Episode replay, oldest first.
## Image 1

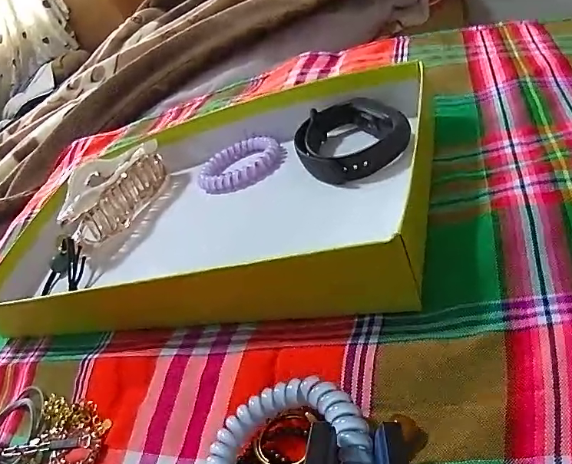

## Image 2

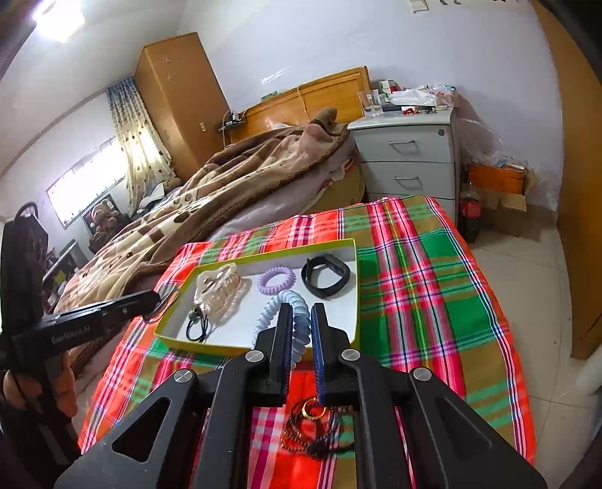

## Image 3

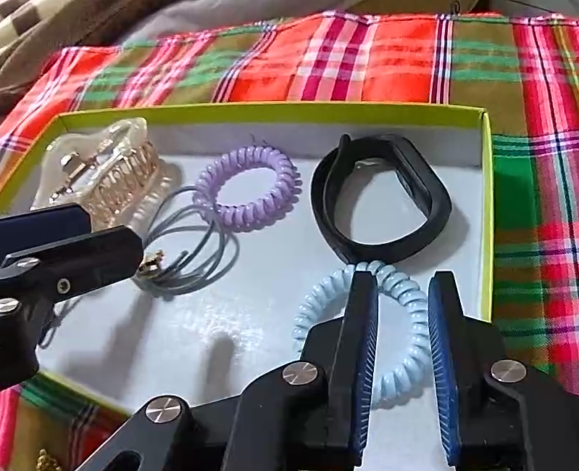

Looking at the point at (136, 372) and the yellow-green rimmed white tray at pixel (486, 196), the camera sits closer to the yellow-green rimmed white tray at pixel (486, 196).
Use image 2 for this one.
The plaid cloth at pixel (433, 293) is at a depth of 21.7cm.
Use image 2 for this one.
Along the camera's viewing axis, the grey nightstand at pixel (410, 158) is 72.4cm out.
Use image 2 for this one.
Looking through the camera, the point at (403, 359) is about 17.8cm away.
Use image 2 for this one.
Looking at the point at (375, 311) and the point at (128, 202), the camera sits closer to the point at (375, 311).
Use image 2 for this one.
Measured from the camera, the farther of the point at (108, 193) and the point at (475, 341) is the point at (108, 193).
